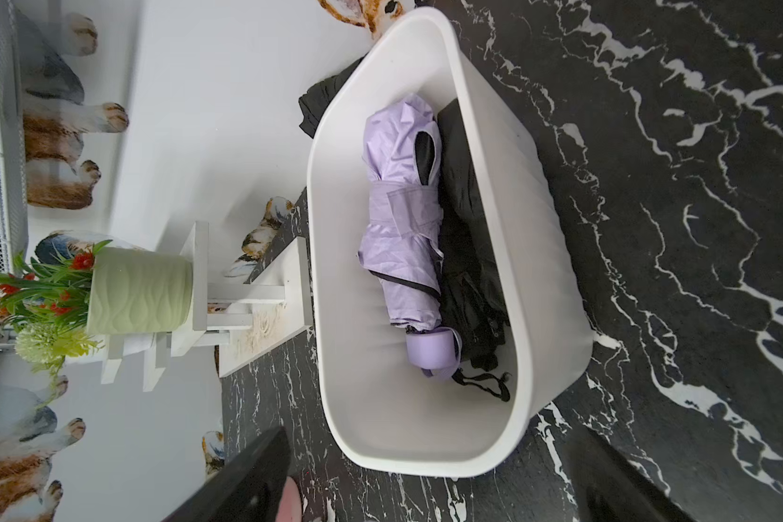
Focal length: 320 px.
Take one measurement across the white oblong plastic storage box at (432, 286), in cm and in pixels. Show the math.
Real size ≈ 24.7 cm
Opposite edges: (364, 59), (488, 470)
Size in the image = sqrt((488 - 364)^2 + (470 - 59)^2) = 429 px
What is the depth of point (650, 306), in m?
0.211
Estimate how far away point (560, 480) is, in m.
0.240
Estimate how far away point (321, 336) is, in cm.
23.4
